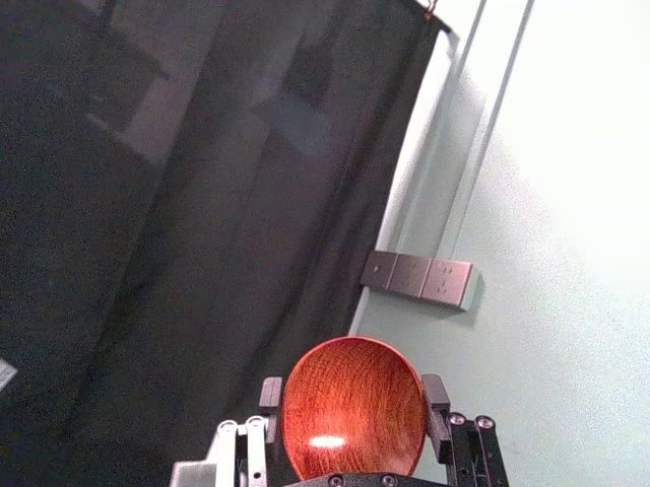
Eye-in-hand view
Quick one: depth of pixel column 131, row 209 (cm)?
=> about 73.9 cm
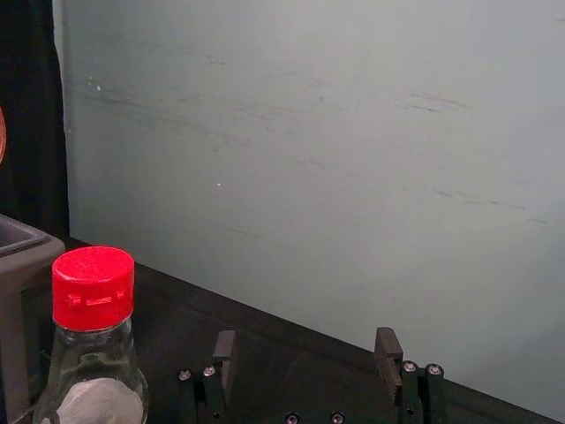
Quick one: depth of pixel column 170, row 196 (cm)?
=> about 77.4 cm
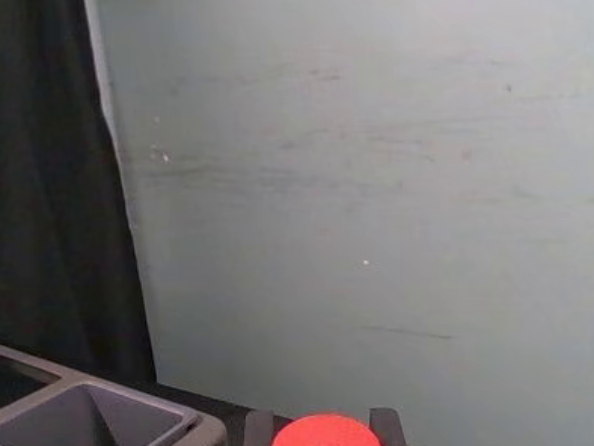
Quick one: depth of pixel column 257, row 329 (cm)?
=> about 88.3 cm
